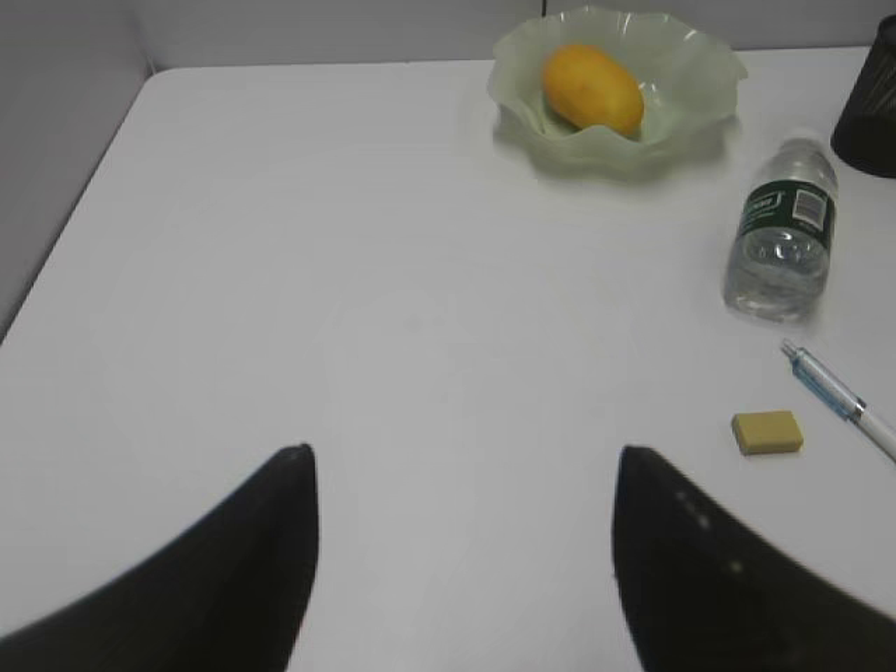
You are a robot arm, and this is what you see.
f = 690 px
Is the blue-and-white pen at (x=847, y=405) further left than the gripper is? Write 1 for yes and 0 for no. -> 0
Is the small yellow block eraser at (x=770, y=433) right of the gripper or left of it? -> right
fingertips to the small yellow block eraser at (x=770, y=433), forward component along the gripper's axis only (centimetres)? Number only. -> 23.9
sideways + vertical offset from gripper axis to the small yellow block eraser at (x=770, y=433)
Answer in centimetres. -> 17.6 to the right, 12.6 down
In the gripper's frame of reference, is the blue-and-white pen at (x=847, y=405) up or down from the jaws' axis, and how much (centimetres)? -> 11.9 down
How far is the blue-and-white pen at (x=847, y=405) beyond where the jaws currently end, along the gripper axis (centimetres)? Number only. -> 25.9
